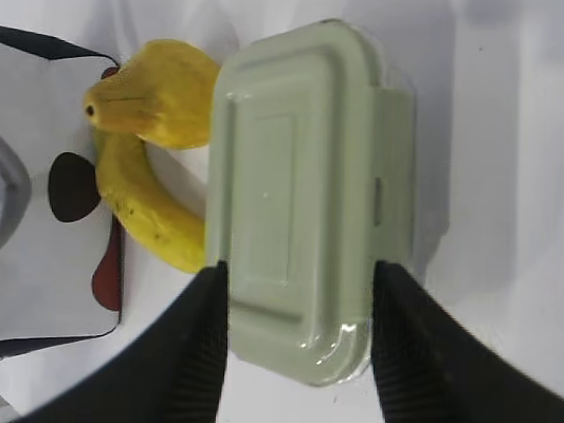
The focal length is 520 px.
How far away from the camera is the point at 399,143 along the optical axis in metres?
0.198

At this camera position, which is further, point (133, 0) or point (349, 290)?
point (133, 0)

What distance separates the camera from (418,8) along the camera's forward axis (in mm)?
240

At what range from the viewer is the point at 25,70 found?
0.412 m

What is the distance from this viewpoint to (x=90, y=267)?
423 millimetres

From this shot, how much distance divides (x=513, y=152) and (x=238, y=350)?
0.482 ft

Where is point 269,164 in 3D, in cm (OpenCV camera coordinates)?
(-0.6, -2.1, 22.5)

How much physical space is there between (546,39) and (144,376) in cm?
19.6

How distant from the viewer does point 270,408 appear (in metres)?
0.321

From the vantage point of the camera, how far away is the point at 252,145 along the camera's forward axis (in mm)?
233

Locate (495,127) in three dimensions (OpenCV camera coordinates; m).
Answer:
(0.089, -0.035, 0.214)

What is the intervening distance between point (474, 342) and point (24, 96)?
1.337 ft

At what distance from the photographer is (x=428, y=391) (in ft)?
0.253

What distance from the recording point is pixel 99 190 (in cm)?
39.3

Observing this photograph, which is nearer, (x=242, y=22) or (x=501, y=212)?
(x=501, y=212)

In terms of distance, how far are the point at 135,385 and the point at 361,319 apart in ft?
0.450

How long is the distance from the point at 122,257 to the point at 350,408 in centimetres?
25.1

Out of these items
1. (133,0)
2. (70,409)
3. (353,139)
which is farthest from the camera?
(133,0)

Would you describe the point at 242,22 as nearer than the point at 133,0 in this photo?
Yes

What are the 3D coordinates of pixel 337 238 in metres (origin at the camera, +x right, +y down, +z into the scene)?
(0.021, 0.010, 0.200)

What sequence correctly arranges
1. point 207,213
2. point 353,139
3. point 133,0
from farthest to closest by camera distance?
point 133,0 > point 207,213 > point 353,139

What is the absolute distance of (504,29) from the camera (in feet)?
0.691

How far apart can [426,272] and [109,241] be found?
0.285 m
